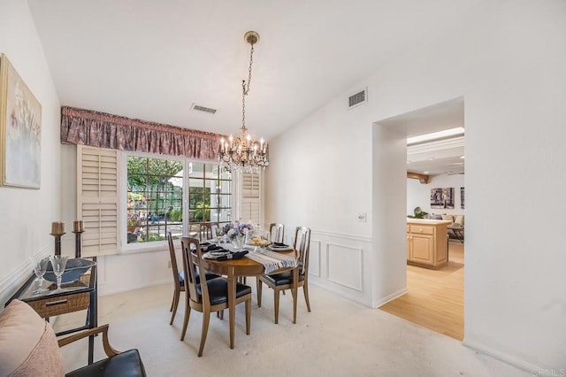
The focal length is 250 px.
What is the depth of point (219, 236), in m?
3.277
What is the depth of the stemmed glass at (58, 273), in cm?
175.7
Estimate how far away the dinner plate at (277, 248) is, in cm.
305.7
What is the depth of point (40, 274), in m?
1.724
